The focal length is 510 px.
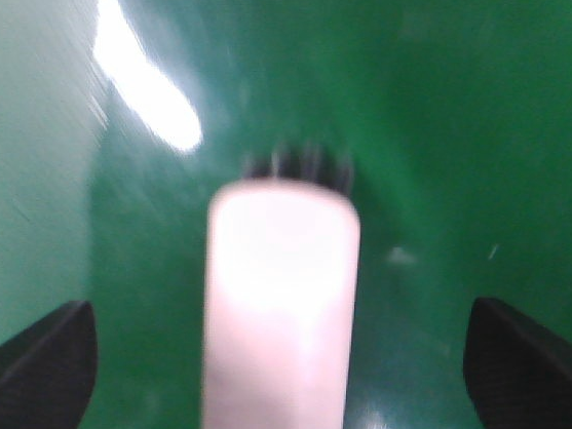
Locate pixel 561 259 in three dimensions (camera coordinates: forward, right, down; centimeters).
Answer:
(18.1, 9.7, 1.6)

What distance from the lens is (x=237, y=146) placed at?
0.178m

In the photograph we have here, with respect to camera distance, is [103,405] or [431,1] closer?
[431,1]

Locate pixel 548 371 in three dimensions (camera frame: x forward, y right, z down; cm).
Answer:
(8.9, 4.6, 2.7)

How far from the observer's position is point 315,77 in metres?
0.172

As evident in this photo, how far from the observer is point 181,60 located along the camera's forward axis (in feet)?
0.568

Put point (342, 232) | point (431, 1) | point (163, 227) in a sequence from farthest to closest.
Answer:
point (163, 227) > point (431, 1) > point (342, 232)

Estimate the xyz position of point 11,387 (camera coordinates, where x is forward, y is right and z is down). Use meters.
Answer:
(0.085, -0.045, 0.029)

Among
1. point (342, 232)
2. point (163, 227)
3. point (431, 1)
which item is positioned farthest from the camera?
point (163, 227)

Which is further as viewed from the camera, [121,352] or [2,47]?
[121,352]

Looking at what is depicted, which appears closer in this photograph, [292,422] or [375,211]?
[292,422]

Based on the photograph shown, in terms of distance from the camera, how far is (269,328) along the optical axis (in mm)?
133

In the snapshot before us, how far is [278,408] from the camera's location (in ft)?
0.447

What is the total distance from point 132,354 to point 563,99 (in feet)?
0.587

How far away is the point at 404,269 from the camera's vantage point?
185 mm

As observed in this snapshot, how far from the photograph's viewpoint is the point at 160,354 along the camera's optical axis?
19.7 cm

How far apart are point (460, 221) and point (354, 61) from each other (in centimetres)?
6.7

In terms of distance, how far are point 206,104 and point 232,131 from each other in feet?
0.042

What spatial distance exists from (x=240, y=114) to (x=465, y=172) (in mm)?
80

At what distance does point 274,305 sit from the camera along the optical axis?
5.15 inches

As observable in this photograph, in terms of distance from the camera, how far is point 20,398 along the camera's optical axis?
0.087 metres

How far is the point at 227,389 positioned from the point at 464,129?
11.4cm

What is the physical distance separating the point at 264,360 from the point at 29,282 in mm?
109
